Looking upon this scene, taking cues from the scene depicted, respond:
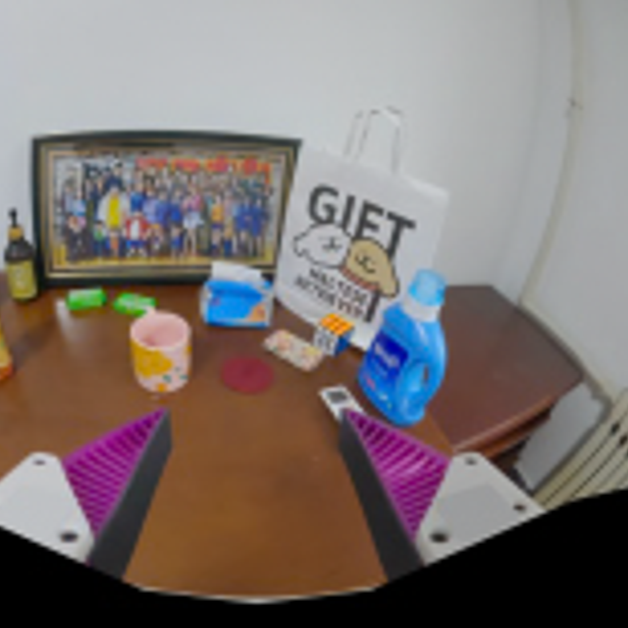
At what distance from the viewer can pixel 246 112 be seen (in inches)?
28.64

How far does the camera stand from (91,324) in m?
0.61

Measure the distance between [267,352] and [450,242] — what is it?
2.803ft

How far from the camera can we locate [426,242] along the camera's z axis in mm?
583

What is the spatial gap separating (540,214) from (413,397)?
111.4 centimetres

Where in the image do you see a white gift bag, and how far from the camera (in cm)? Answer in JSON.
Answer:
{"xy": [356, 234], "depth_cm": 65.1}

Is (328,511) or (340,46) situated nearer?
(328,511)

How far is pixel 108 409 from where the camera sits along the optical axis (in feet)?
1.52

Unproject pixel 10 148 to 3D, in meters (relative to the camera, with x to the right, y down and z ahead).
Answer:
(-0.689, -0.371, 0.525)

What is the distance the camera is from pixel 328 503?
43.1cm

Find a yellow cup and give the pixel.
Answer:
(161, 348)

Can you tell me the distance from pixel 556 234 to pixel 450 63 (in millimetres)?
757

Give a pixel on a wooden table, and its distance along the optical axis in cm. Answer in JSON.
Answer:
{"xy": [250, 499], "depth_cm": 41.3}

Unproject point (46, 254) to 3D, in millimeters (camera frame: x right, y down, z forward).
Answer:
(-590, -121, 624)

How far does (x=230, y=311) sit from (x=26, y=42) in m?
0.80

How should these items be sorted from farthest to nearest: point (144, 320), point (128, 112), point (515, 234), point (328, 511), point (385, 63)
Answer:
point (515, 234), point (385, 63), point (128, 112), point (144, 320), point (328, 511)

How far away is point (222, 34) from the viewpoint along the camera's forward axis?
0.60 meters

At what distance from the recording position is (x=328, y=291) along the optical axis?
2.390ft

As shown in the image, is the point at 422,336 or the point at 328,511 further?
the point at 422,336

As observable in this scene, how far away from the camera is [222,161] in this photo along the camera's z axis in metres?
0.73

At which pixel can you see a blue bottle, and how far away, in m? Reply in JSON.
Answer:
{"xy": [405, 352], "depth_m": 0.536}
